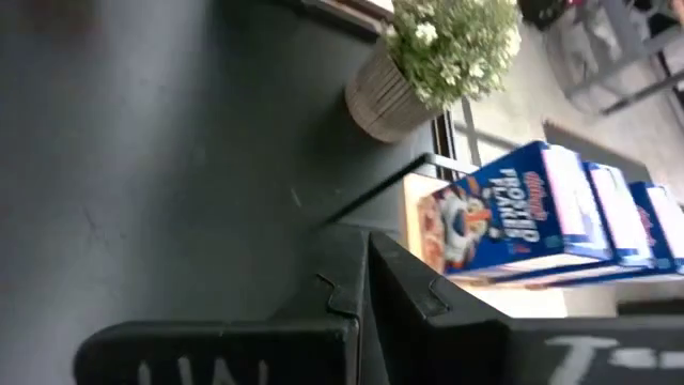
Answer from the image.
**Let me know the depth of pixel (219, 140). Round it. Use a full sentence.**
The estimated depth of pixel (219, 140) from the camera is 16 in.

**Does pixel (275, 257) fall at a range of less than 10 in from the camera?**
nope

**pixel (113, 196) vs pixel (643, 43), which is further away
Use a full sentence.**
Comparing pixel (643, 43) and pixel (113, 196), the more distant object is pixel (643, 43).

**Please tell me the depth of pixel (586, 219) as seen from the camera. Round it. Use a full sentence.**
Judging by eye, pixel (586, 219) is 8 in from the camera.

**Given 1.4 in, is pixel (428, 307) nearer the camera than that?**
nope

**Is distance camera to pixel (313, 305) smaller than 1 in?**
nope

